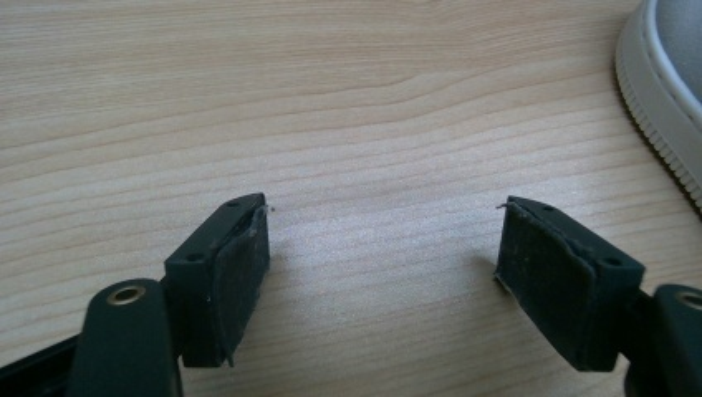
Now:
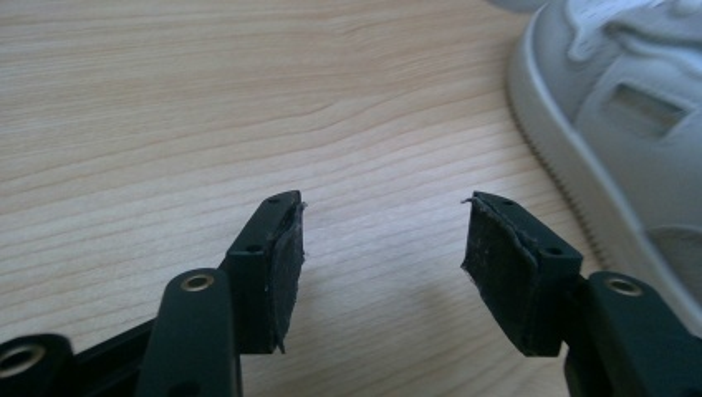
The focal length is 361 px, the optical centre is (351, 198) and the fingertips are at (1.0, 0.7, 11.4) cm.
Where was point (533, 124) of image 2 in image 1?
[649, 110]
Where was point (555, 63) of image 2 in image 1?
[689, 38]
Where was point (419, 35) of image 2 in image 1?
[510, 8]
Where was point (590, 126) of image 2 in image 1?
out of view
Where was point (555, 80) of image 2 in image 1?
[686, 58]
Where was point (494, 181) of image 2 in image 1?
[596, 172]
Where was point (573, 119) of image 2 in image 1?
out of view
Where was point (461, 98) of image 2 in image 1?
[559, 78]
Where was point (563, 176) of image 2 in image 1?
[686, 172]
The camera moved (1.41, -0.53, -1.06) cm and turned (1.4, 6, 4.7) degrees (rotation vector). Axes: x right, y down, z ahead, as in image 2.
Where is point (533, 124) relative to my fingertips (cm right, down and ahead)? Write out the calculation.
Match in image 1: (649, 110)
Lens distortion: small
Corrected for the turn = (649, 110) rotated by (-1.4, -6, -4.7) degrees = (582, 105)
Shift in x = 582 − 533 = 49 px
Pixels from centre = 582 − 351 = 231 px
Depth = (focal length × move right − pixels from centre × move ahead) ÷ shift = (361 × 1.41 − 231 × (-1.06)) ÷ 49 = (509.01 − (-244.86)) ÷ 49 = 753.87 ÷ 49 = 15.4 cm
Right of the camera = (x − centre x) × depth ÷ focal length = (533 − 351) × 15.4 ÷ 361 = 7.8 cm
Down from the camera = (y − centre y) × depth ÷ focal length = (124 − 198) × 15.4 ÷ 361 = -3.2 cm
Offset = (right, down, depth) − fingertips = (7.8, -3.2, 15.4) − (1.0, 0.7, 11.4) = (6.8, -3.9, 4.0) cm
Between the fingers? no
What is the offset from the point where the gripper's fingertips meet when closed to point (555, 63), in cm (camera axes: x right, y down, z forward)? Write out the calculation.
Match in image 1: (689, 38)
Lens distortion: small
Corrected for the turn = (689, 38) rotated by (-1.4, -6, -4.7) degrees = (609, 38)
Shift in x = 609 − 555 = 54 px
Pixels from centre = 609 − 351 = 258 px
Depth = (focal length × move right − pixels from centre × move ahead) ÷ shift = (361 × 1.41 − 258 × (-1.06)) ÷ 54 = (509.01 − (-273.48)) ÷ 54 = 782.49 ÷ 54 = 14.5 cm
Right of the camera = (x − centre x) × depth ÷ focal length = (555 − 351) × 14.5 ÷ 361 = 8.2 cm
Down from the camera = (y − centre y) × depth ÷ focal length = (63 − 198) × 14.5 ÷ 361 = -5.4 cm
Offset = (right, down, depth) − fingertips = (8.2, -5.4, 14.5) − (1.0, 0.7, 11.4) = (7.2, -6.1, 3.1) cm
Between the fingers? no
